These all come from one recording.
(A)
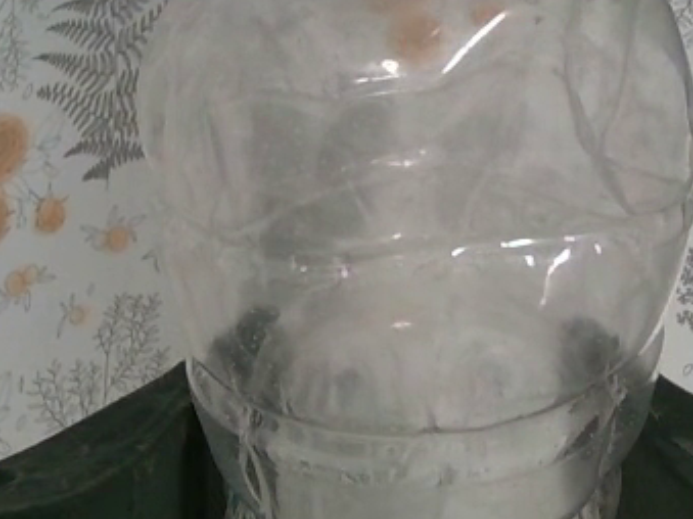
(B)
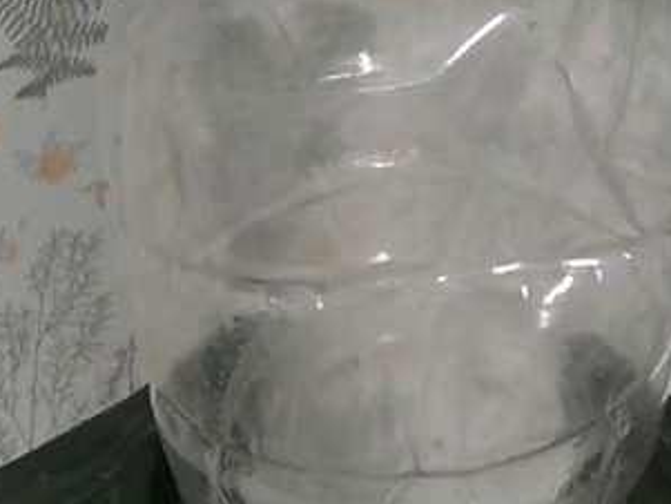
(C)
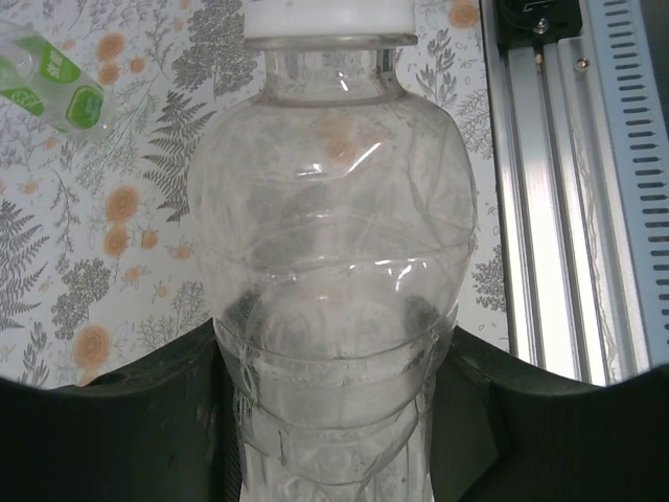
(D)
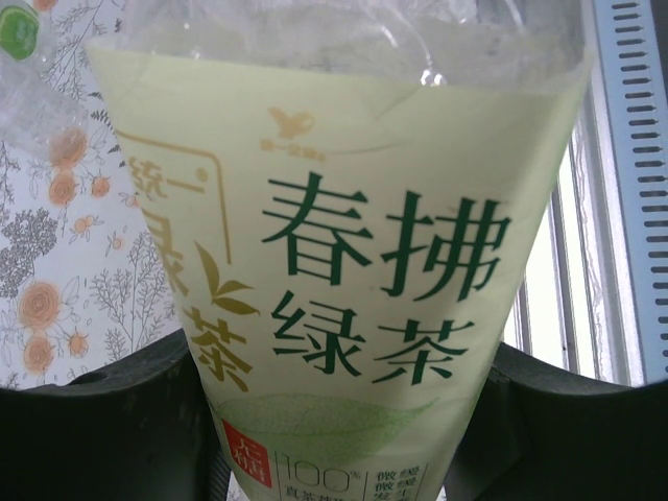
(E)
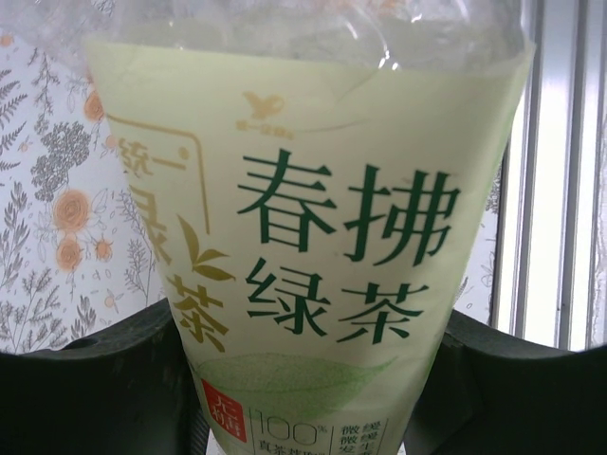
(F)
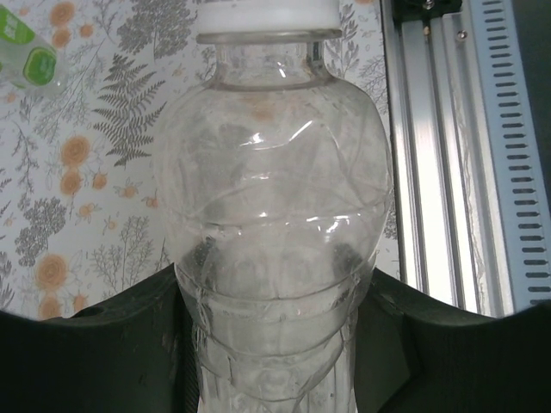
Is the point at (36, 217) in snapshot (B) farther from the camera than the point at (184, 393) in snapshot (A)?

yes

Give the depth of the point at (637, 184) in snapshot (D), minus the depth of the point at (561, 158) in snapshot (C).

-48 mm

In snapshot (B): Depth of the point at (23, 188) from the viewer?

400 mm

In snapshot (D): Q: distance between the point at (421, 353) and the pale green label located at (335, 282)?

18 mm

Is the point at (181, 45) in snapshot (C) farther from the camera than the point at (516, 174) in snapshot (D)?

yes

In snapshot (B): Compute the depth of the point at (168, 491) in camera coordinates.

100 mm

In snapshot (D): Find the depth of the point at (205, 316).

65 mm

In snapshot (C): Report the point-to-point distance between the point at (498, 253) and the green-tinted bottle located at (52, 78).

436 mm

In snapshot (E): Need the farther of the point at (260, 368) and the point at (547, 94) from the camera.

the point at (547, 94)

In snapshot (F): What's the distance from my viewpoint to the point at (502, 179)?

317 mm

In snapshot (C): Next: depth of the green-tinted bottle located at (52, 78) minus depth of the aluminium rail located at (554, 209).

53 mm

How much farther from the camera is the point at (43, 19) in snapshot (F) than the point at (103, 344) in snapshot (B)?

98 mm

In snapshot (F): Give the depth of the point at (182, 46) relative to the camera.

419 mm

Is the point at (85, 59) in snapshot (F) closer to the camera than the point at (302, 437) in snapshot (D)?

no

